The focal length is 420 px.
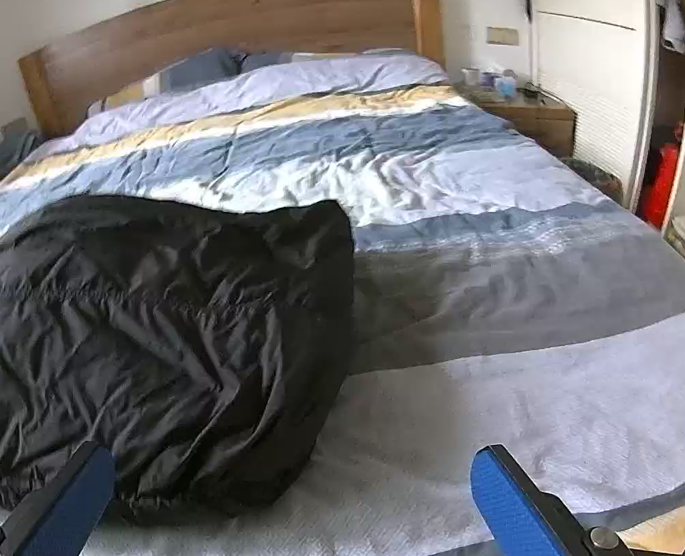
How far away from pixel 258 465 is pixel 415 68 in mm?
1410

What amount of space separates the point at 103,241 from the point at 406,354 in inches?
11.95

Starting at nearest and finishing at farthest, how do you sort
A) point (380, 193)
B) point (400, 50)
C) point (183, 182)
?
point (380, 193) → point (183, 182) → point (400, 50)

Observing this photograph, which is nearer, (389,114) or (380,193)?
(380,193)

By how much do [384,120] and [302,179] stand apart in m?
0.406

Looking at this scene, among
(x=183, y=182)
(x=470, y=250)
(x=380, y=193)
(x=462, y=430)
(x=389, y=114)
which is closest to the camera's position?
(x=462, y=430)

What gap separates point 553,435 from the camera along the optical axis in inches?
11.68

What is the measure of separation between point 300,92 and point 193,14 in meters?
0.663

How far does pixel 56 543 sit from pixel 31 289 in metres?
0.327

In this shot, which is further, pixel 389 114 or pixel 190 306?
pixel 389 114

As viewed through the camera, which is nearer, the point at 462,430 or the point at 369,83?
the point at 462,430

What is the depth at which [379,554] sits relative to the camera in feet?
0.783

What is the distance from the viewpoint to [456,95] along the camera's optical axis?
3.887 ft

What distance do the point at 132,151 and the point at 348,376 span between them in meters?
1.054

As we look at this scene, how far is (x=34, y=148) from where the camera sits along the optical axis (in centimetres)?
137.6

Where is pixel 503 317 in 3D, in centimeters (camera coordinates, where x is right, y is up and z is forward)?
(16.6, -3.7, 40.8)

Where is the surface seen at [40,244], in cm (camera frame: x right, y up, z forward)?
(-29.8, 4.3, 34.3)

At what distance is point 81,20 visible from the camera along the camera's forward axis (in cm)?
131.8

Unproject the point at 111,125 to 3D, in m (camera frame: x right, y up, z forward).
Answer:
(-0.814, 0.582, 1.298)

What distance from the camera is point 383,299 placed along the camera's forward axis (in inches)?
17.56

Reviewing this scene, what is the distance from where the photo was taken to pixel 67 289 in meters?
0.308

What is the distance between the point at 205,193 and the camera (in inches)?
29.40

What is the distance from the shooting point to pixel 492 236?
0.532 meters
